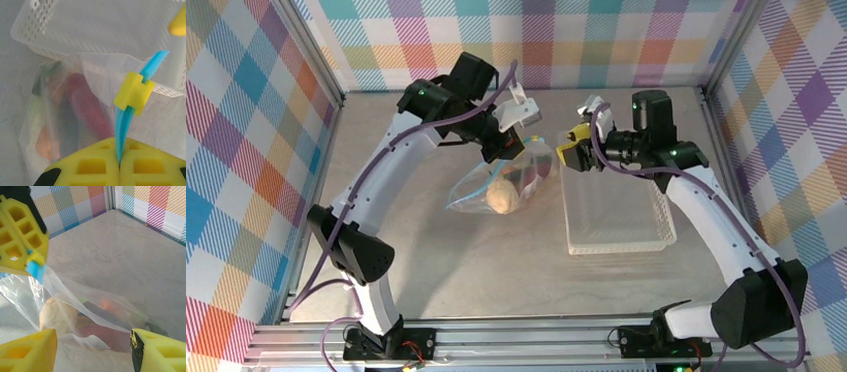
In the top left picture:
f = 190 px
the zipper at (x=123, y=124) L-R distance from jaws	right by 1 mm
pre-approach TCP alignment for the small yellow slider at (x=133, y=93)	right by 5 mm, up by 37 mm
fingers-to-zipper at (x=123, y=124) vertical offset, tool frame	up by 27 mm
